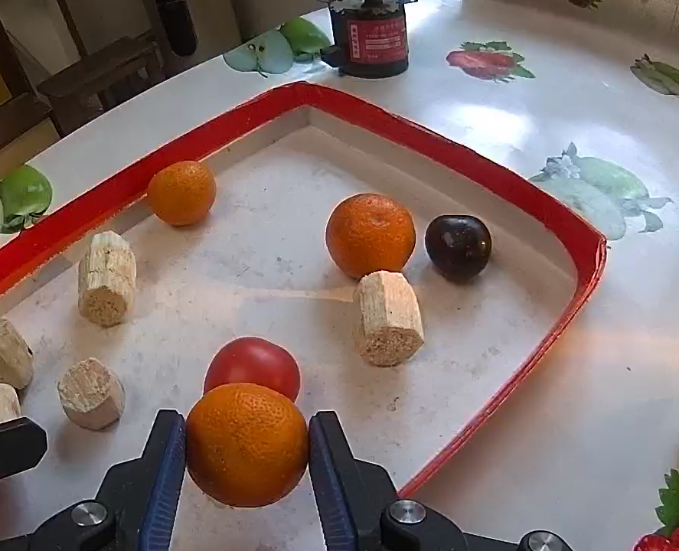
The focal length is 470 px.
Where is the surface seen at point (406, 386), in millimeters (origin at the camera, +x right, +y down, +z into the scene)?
(26, 40, 170)

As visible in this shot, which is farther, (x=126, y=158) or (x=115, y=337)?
(x=126, y=158)

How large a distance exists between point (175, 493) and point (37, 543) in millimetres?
39

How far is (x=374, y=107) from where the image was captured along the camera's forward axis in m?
0.245

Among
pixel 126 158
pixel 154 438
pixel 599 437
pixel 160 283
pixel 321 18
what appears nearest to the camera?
pixel 154 438

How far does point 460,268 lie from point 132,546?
0.522 feet

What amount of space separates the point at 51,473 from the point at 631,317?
0.254 metres

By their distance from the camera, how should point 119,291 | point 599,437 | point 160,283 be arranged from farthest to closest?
point 160,283 > point 119,291 > point 599,437

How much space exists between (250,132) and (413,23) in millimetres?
254

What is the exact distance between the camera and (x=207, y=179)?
0.227 m

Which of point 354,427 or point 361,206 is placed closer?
point 354,427

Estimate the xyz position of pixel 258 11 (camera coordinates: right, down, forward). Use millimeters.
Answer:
(-306, -1181, 1848)

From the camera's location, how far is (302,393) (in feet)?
0.557

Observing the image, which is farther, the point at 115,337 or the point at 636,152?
the point at 636,152

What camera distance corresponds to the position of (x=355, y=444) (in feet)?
0.511

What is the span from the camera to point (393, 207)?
18.9 centimetres

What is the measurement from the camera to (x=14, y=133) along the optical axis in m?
1.336

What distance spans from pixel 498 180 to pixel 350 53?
0.183 metres

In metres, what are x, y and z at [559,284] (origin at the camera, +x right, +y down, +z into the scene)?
(0.099, 0.003, 0.196)

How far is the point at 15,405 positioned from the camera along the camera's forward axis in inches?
5.53

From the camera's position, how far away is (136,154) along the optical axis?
0.285 metres

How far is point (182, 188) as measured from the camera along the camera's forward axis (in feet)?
0.724

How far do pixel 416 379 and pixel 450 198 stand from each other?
3.91 inches
